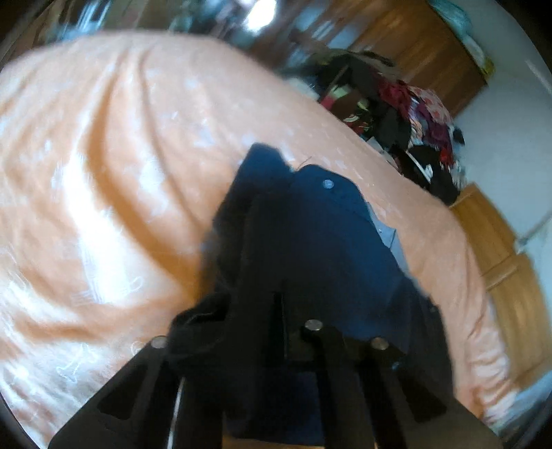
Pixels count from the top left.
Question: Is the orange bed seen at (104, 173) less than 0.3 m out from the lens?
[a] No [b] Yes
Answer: b

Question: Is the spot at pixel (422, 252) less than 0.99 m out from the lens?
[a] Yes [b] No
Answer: a

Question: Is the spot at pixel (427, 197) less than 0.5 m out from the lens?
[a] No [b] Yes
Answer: a

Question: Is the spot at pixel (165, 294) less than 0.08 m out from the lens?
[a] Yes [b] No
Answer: b

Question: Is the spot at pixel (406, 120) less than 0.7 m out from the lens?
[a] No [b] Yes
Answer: a

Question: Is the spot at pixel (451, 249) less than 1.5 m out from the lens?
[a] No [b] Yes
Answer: b

